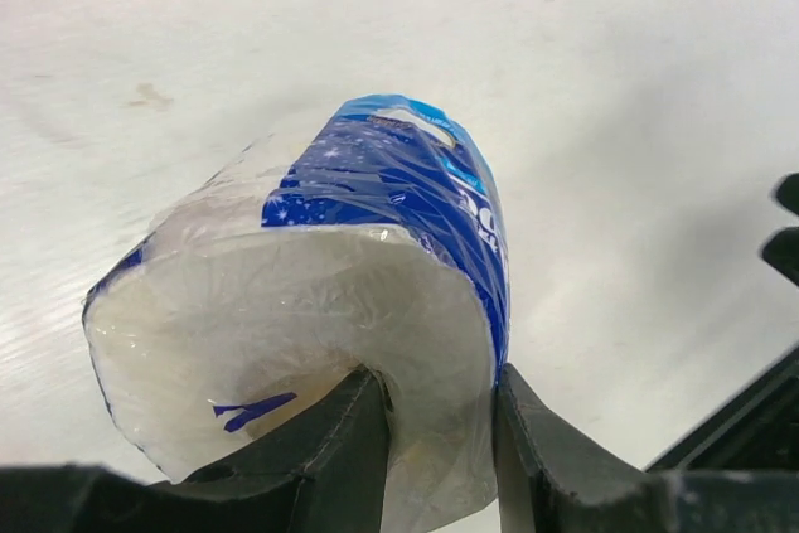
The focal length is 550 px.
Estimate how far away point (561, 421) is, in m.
0.098
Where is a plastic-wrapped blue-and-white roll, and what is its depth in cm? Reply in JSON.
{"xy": [320, 270], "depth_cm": 11.0}
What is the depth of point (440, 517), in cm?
14.3
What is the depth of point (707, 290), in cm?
43.4
